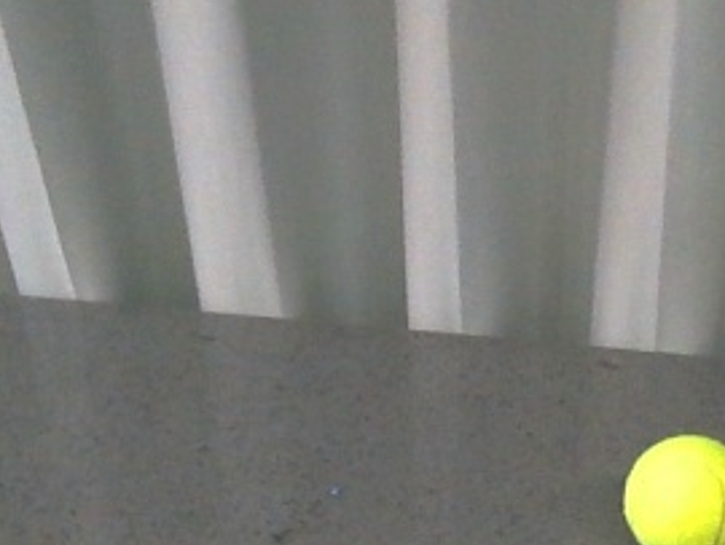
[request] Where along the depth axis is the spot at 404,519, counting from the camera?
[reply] 570 mm
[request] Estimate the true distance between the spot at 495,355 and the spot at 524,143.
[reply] 146 mm
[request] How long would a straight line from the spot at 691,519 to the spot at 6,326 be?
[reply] 523 mm
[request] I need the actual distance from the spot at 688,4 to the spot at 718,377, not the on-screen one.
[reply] 244 mm
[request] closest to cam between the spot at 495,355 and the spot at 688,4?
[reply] the spot at 688,4
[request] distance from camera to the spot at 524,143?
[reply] 716 mm
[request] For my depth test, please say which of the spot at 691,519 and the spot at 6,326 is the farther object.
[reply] the spot at 6,326
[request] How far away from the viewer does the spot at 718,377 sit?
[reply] 708 mm
